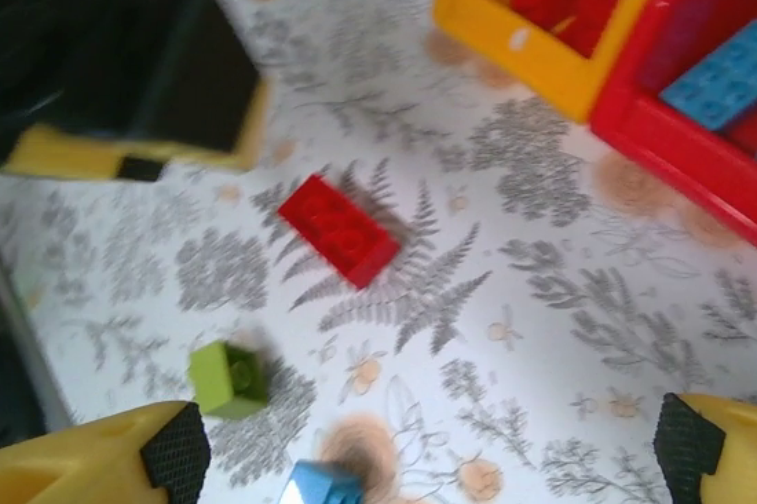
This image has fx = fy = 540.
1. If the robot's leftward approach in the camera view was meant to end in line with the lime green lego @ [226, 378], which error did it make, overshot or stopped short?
stopped short
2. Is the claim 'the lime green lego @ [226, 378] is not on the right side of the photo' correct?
yes
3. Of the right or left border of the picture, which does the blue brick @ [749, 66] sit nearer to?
right
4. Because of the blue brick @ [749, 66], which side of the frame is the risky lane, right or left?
right
